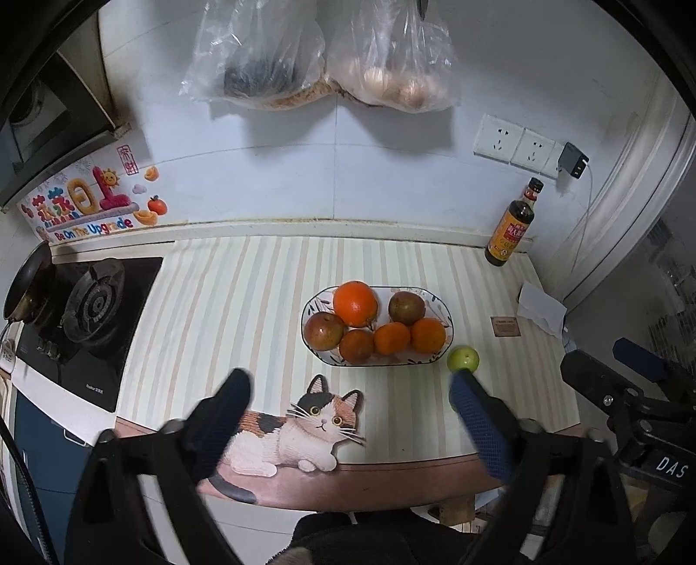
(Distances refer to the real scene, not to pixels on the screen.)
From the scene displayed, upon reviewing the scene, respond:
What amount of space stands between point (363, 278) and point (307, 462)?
1.189 feet

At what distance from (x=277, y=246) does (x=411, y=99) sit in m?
0.421

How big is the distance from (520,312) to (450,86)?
0.474m

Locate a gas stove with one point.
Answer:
(94, 299)

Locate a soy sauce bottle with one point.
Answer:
[511,226]

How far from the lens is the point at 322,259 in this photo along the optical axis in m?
0.565

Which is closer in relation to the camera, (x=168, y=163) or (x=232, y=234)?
(x=168, y=163)

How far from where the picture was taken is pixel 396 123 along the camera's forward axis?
0.382 m

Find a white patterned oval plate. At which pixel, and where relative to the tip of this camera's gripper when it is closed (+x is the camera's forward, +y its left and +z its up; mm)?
[437,304], offset (360, -168, 16)

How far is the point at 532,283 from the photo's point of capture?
1.869ft

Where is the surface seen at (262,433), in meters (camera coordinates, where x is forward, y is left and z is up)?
(0.367, 0.138, -0.220)

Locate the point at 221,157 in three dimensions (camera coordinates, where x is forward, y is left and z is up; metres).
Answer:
(0.422, 0.248, 0.265)

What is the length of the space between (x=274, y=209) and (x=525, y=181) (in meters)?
0.559

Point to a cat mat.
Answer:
(300, 425)

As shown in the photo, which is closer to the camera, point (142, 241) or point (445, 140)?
point (445, 140)

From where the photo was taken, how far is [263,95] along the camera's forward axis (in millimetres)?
255

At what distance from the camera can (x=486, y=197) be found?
50.4 centimetres

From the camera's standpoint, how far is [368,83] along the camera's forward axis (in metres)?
0.244

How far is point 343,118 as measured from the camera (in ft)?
1.234

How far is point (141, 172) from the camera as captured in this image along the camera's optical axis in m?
0.409

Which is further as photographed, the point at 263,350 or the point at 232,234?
the point at 232,234
